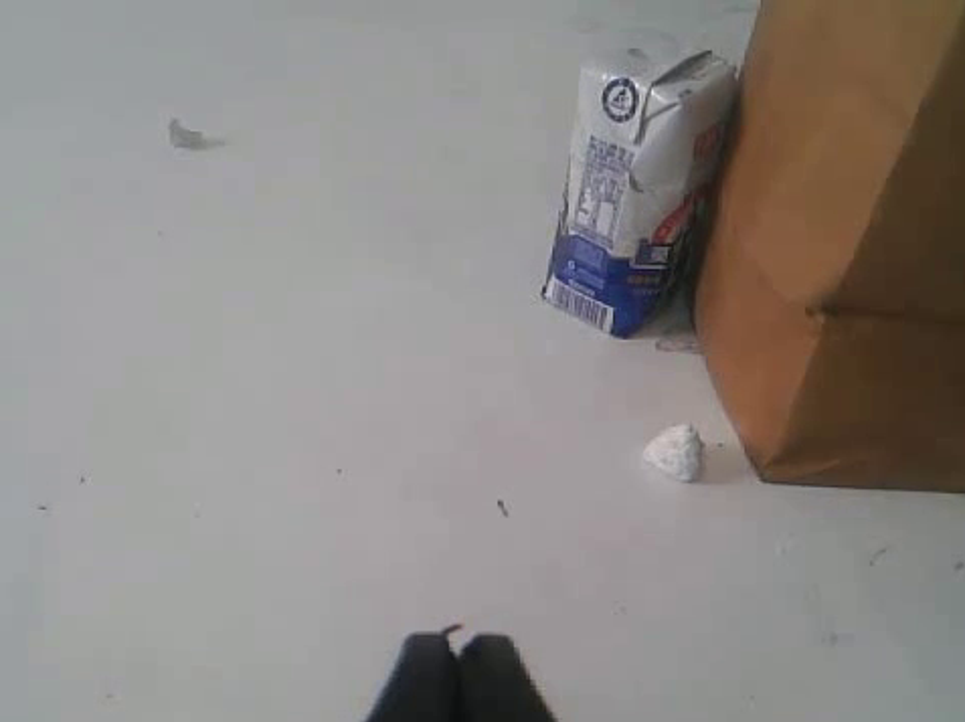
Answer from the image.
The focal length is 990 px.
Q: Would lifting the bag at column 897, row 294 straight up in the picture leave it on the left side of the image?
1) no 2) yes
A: 1
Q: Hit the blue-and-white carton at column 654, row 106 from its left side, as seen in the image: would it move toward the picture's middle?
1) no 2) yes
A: 1
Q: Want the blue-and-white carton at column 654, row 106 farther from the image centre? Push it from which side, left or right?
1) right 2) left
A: 2
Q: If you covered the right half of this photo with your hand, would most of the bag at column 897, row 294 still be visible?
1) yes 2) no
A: 2
